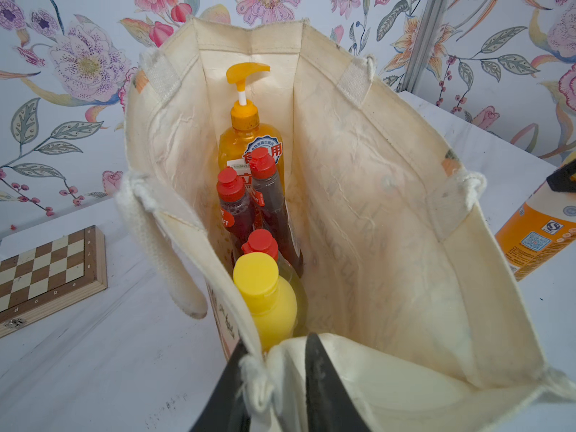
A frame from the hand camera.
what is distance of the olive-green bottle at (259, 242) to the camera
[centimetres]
20.8
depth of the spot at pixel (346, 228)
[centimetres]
24.9
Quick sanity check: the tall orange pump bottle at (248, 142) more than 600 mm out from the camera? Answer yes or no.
no
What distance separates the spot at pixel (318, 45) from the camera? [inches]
9.6
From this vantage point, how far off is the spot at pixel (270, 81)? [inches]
11.4
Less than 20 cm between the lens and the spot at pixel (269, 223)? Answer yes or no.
no
